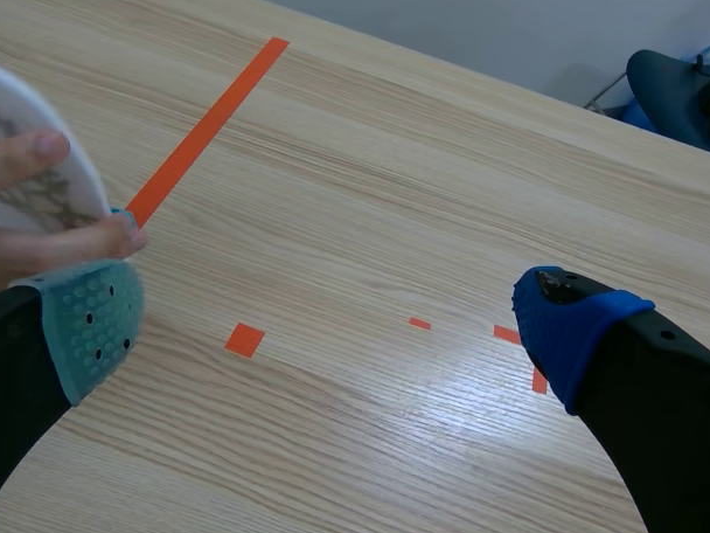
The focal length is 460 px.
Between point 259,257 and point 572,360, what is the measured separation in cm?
26.6

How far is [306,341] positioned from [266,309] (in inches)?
1.39

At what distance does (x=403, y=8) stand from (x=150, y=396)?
1134 mm

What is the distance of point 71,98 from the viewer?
0.39 m

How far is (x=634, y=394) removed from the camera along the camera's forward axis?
0.08 metres

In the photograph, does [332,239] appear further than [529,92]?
No

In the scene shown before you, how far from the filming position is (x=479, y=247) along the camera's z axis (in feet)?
1.21

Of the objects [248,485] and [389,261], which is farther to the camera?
[389,261]

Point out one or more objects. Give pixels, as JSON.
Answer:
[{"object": "dish", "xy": [72, 185]}]

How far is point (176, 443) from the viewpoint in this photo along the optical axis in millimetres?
258

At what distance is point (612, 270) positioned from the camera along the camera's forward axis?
1.243ft

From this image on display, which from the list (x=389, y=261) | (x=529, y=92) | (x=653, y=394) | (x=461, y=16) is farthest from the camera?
(x=461, y=16)

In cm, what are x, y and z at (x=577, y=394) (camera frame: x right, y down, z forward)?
(4.7, 2.7, 9.5)

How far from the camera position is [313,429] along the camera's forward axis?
10.79 inches

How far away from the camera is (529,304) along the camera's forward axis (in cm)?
10.8

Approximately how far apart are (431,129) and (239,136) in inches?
7.06

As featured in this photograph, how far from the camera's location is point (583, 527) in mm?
267

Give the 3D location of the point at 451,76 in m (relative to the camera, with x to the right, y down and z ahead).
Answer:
(0.105, -0.206, 0.491)
